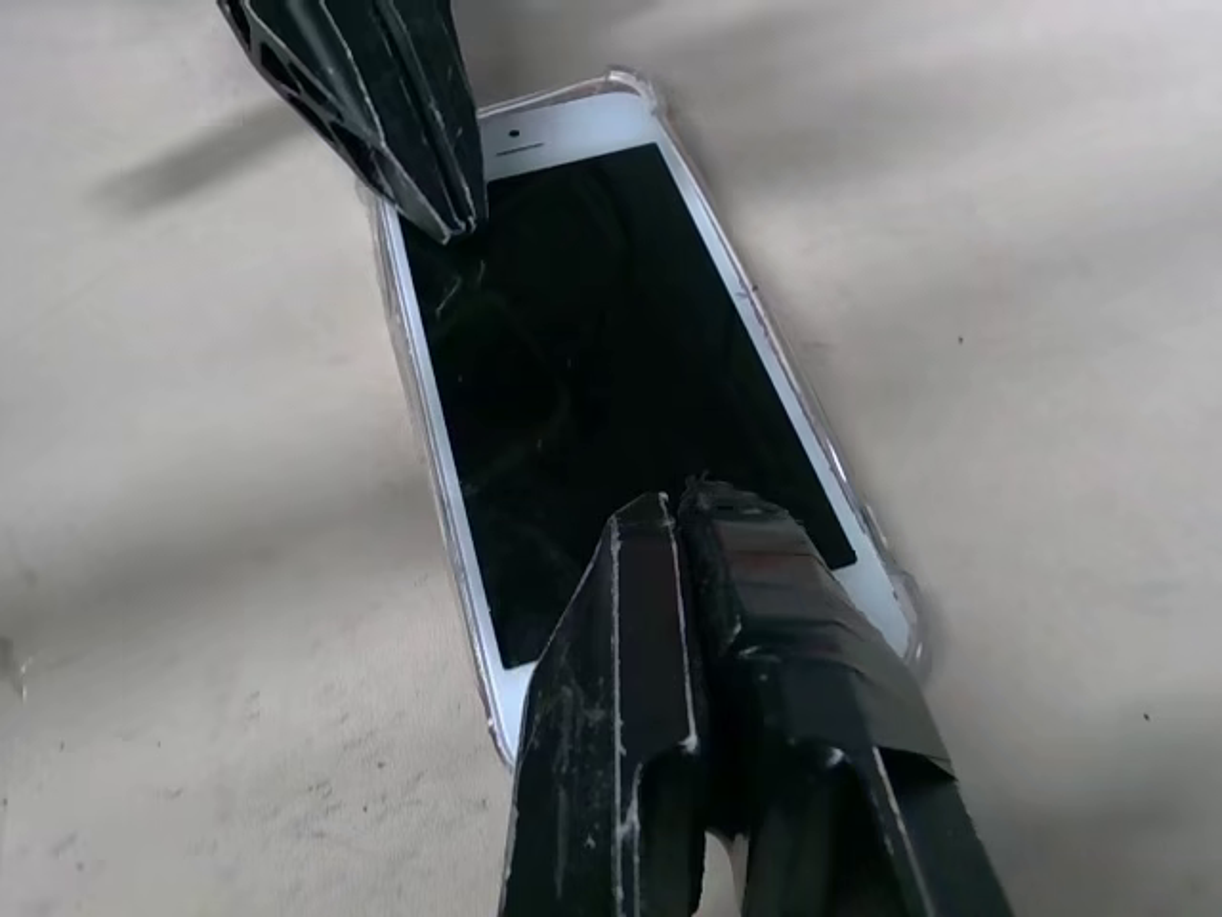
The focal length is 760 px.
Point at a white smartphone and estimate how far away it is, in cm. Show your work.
Pixel: (592, 354)
Edge pixels: (430, 449), (786, 360)
Apparent size = sqrt((786 - 430)**2 + (449 - 360)**2) = 367 px
True size ~ 5.6 cm
Distance = focal length * true size / apparent size = 760 * 5.6 / 367 = 11.6 cm
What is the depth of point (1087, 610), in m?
0.10
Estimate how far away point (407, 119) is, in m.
0.11
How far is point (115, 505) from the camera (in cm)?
11.4
